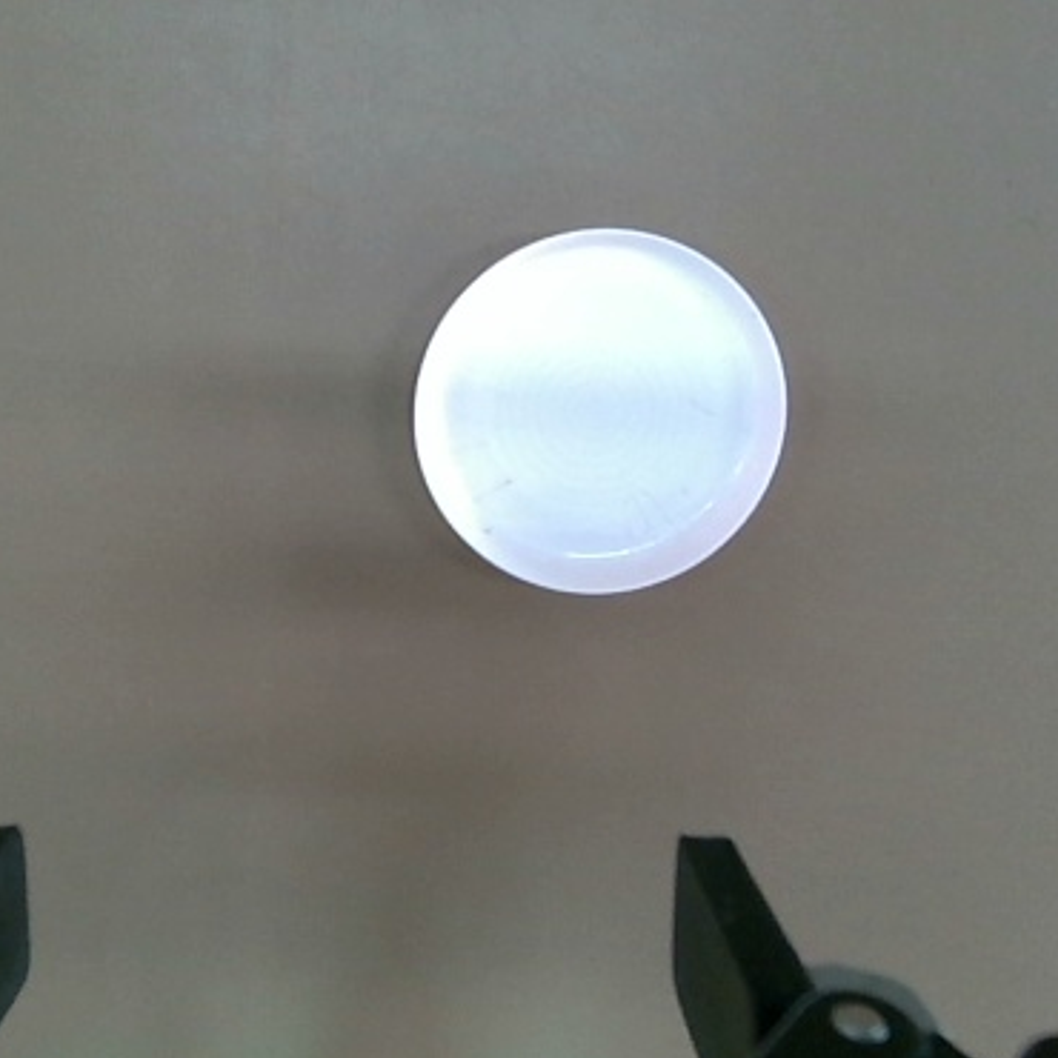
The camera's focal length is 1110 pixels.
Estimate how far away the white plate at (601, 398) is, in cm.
55.2
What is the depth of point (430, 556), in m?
0.586
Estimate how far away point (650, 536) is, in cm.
57.5
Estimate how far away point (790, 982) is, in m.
0.115
